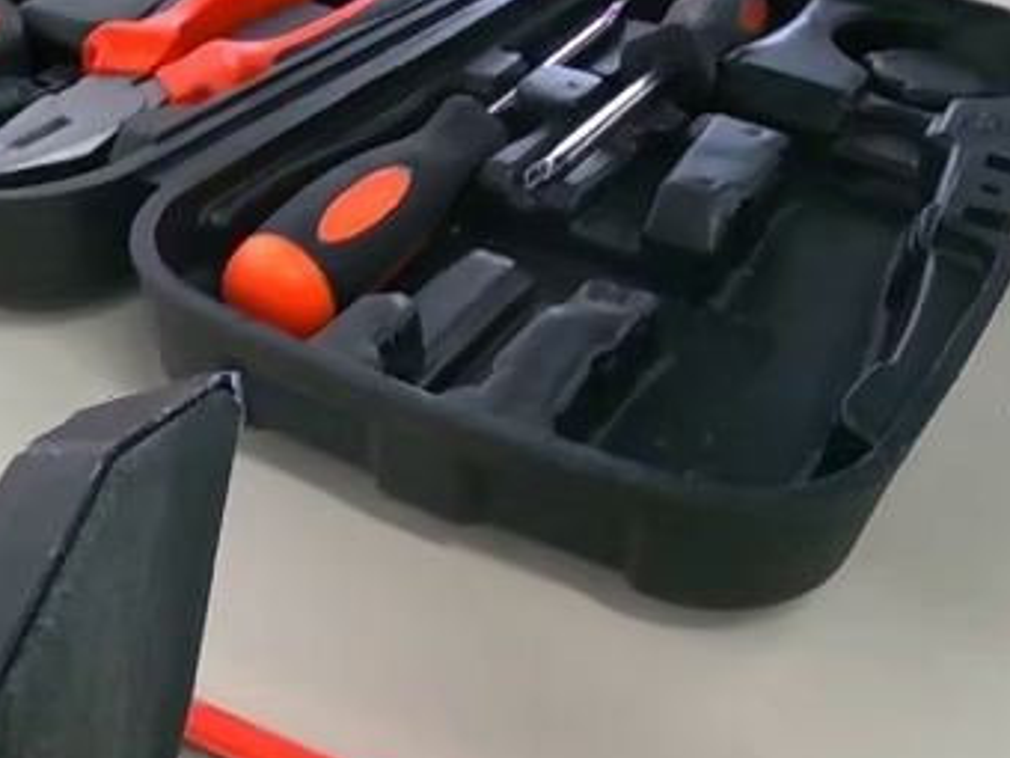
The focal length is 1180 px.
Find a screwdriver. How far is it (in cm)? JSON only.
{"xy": [346, 233], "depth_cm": 21.5}
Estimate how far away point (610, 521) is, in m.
0.17
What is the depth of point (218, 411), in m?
0.10
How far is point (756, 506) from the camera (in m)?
0.17
